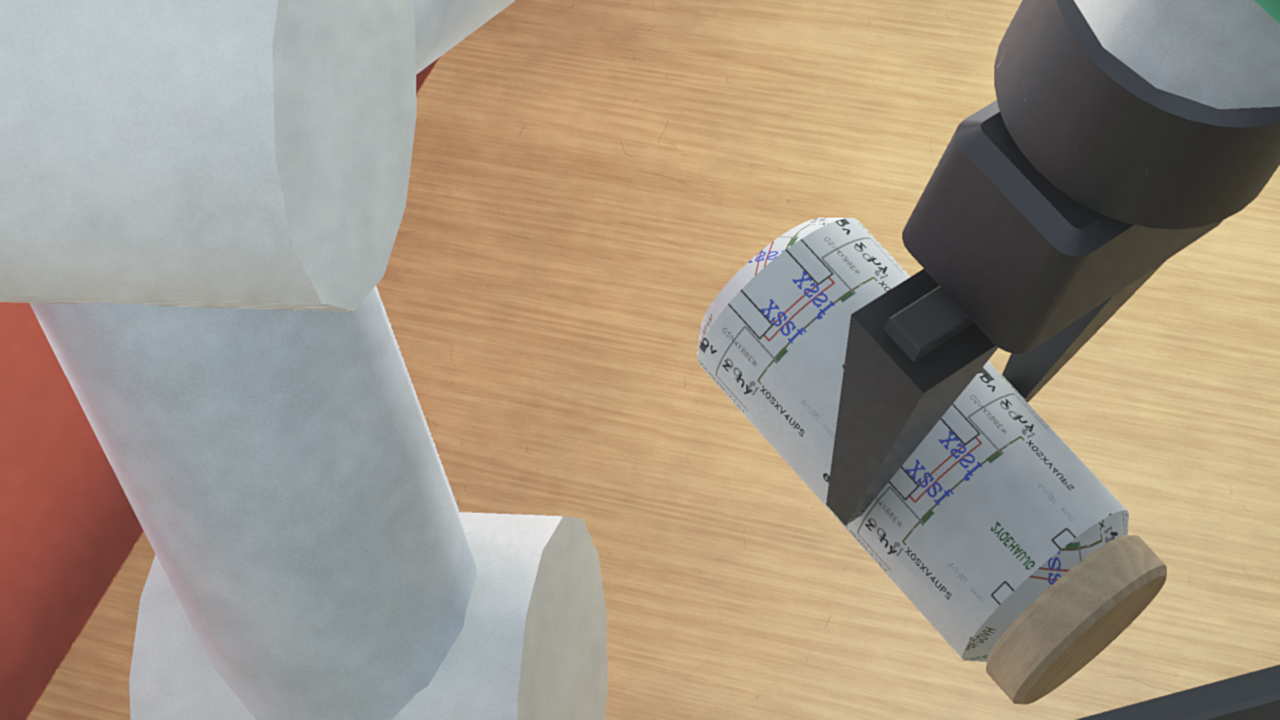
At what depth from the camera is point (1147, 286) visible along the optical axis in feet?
4.282

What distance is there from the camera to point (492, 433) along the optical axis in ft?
4.275

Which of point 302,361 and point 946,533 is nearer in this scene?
point 302,361

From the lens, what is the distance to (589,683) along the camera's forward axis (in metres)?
1.022

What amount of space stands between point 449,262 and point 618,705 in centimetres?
24.7

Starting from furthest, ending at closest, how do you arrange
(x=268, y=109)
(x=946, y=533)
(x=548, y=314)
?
(x=548, y=314) → (x=946, y=533) → (x=268, y=109)

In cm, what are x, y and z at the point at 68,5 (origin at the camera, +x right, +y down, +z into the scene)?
(-12.6, -7.8, 74.1)

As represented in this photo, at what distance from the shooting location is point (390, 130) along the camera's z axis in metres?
0.811

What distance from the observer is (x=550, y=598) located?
0.973m

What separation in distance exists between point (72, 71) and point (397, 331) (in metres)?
0.614

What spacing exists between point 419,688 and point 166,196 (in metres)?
0.244

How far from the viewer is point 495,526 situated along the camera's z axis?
0.980m

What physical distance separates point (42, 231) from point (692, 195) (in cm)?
64.3

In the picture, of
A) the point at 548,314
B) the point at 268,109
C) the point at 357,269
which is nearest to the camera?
the point at 268,109

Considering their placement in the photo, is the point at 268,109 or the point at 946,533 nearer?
the point at 268,109

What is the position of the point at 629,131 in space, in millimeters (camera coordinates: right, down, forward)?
(-4, -96, 1411)

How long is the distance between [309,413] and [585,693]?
206 mm

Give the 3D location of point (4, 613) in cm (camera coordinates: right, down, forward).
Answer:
(-23.9, 9.5, 126.5)

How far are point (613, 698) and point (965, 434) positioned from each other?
33.3cm

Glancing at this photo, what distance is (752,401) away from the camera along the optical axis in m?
0.929

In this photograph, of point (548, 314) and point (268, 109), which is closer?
point (268, 109)

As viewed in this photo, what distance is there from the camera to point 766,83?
4.657 ft

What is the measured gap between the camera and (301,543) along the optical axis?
87.7 centimetres
